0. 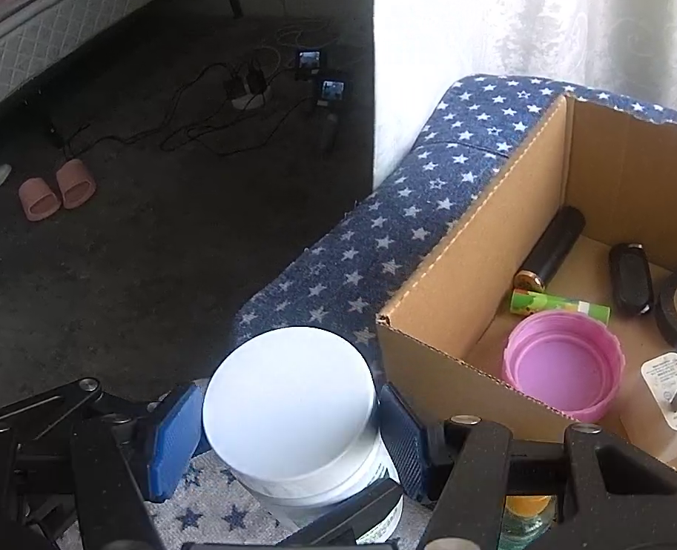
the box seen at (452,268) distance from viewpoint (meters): 0.267
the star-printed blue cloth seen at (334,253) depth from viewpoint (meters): 0.432
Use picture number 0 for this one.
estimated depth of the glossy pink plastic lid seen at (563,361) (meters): 0.316
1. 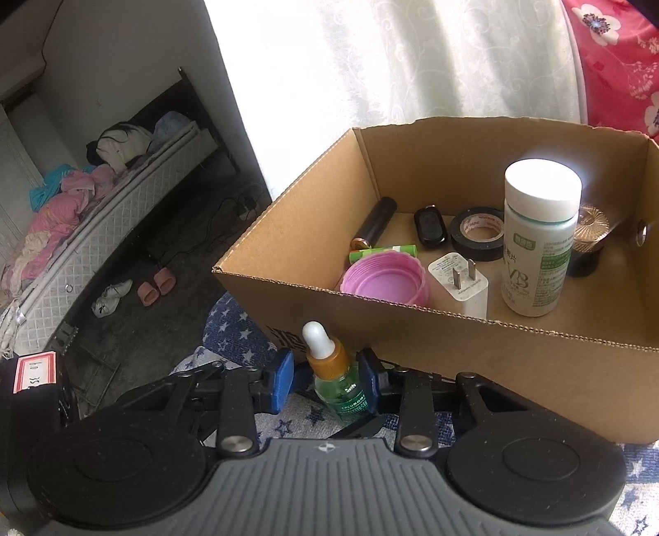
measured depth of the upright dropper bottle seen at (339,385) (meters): 0.142
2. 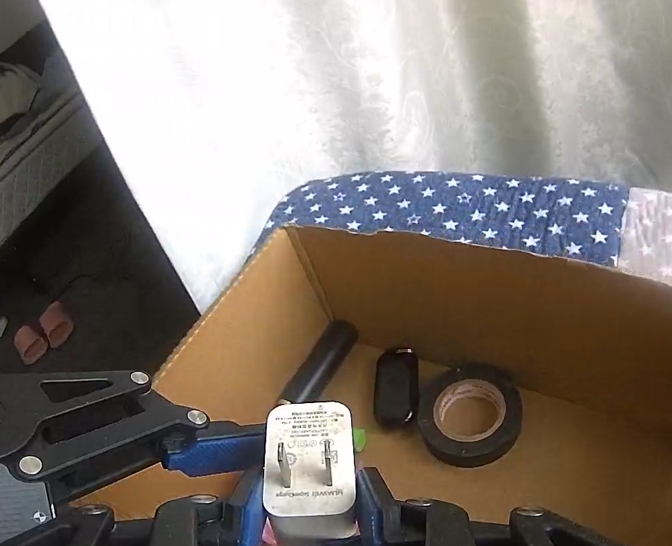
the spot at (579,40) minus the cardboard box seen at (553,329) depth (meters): 0.523
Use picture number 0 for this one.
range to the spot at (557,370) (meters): 0.314
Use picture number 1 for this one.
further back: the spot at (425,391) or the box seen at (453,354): box seen at (453,354)
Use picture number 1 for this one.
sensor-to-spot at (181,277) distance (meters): 1.453
